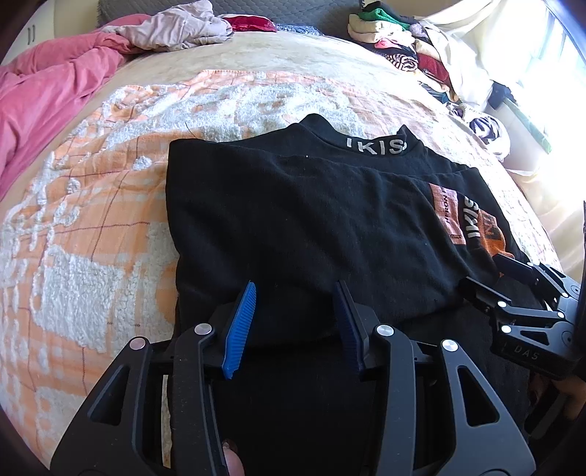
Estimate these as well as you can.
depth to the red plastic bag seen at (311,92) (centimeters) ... not found
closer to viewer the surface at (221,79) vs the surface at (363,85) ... surface at (221,79)
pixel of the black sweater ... (311,219)
